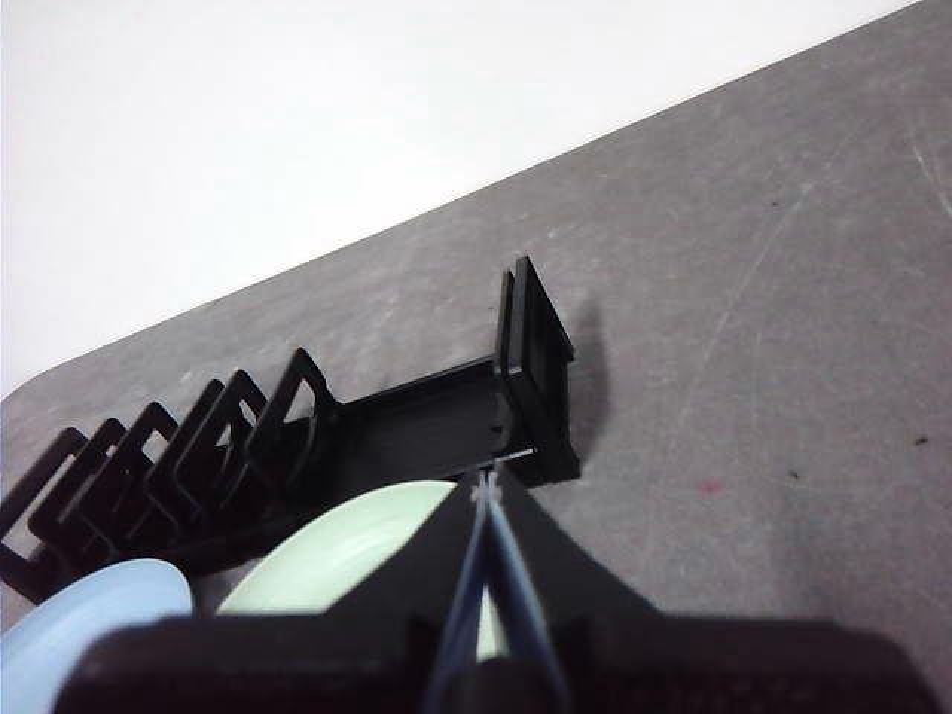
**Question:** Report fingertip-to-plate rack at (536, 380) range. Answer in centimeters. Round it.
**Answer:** 21 cm.

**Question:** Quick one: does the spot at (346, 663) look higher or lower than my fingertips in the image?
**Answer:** Lower.

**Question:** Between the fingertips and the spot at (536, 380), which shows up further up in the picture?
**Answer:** The spot at (536, 380).

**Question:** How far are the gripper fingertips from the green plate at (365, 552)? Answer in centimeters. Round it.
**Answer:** 23 cm.

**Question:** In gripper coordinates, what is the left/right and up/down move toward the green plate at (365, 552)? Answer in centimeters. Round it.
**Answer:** Left 6 cm and down 15 cm.

